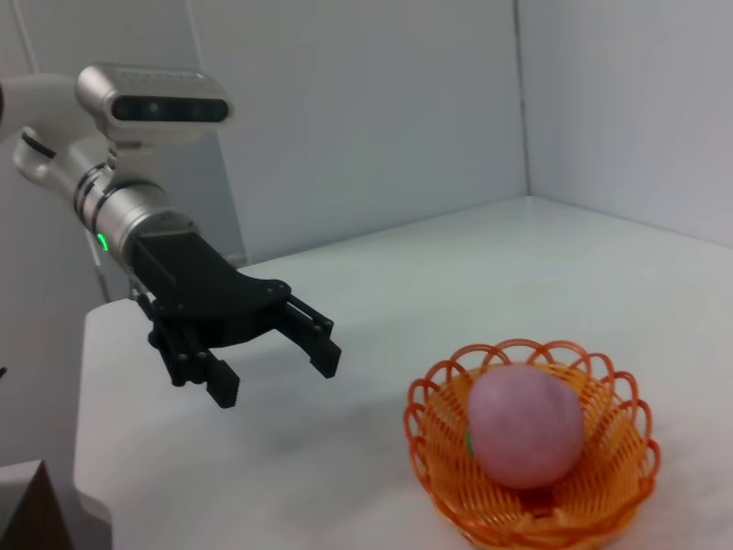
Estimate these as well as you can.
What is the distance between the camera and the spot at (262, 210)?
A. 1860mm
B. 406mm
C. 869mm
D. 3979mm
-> C. 869mm
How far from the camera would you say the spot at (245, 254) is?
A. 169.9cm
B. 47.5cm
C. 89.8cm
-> C. 89.8cm
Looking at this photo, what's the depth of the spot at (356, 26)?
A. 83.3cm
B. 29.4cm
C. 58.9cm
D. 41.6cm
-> A. 83.3cm
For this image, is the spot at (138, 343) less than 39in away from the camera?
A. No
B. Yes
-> B. Yes
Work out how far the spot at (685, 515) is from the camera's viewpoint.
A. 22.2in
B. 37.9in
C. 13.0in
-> C. 13.0in
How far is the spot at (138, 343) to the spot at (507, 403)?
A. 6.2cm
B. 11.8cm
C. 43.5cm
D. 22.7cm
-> C. 43.5cm
